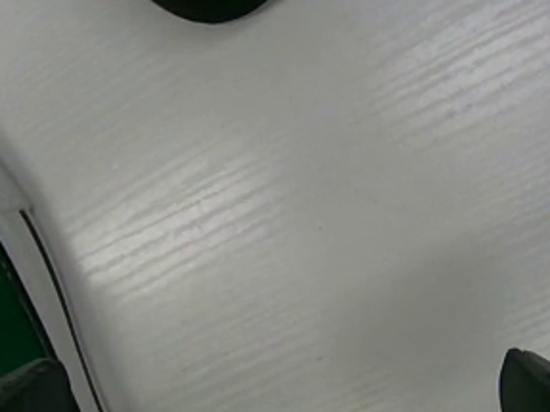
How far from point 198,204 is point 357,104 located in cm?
6.7

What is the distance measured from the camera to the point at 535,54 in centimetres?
25.5

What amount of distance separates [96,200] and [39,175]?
0.025 metres

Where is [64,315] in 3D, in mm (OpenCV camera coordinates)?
(-78, 41, 281)

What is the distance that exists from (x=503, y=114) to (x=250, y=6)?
0.095 metres

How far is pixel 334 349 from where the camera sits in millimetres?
270

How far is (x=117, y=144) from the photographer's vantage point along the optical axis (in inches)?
11.24

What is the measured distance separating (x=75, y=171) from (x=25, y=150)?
0.022m

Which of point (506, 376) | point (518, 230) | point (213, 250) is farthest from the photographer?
point (213, 250)

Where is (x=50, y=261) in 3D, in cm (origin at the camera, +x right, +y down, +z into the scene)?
(-8.5, 2.1, 29.0)

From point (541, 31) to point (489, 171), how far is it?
49 millimetres

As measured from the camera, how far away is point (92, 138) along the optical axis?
0.288m

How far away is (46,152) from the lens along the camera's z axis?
0.956 feet

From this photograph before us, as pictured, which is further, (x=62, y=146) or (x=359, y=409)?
(x=62, y=146)

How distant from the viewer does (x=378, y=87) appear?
0.266 m

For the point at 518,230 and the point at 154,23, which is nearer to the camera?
the point at 518,230

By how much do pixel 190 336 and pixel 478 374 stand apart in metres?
0.105

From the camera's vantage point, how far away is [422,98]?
26.3cm

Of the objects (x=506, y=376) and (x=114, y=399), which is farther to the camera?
(x=114, y=399)

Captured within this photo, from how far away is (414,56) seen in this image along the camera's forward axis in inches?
10.35

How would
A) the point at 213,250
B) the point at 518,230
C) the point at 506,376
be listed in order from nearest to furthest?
the point at 506,376 → the point at 518,230 → the point at 213,250

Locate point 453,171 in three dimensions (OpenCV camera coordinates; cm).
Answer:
(6.1, -1.2, 26.1)

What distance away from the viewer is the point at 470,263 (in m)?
0.260
